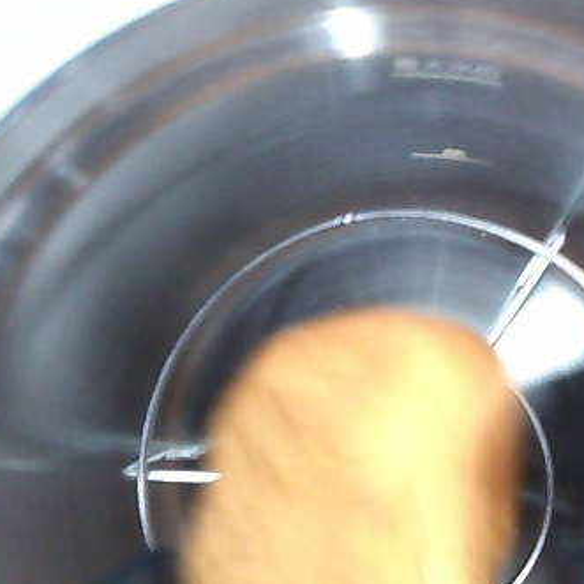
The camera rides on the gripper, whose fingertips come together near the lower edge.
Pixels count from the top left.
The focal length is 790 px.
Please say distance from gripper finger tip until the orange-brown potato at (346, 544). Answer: About 1.9 centimeters straight-line.
